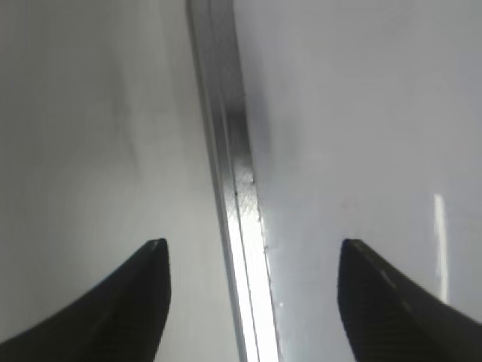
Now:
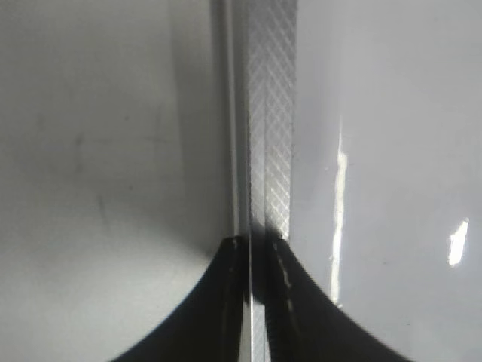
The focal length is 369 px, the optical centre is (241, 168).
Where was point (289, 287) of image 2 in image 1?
on the gripper
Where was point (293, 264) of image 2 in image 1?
on the gripper
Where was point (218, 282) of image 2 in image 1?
on the gripper
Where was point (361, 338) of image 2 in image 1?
on the gripper
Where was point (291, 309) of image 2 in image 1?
on the gripper
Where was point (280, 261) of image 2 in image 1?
on the gripper
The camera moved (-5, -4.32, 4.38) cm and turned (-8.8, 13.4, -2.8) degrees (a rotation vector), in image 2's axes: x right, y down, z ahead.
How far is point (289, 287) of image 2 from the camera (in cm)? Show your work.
Match in image 1: it moves with the camera, so can't triangulate
Estimated depth ≈ 8.7 cm
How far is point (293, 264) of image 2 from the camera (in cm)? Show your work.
Match in image 1: it moves with the camera, so can't triangulate
Estimated depth ≈ 9.9 cm
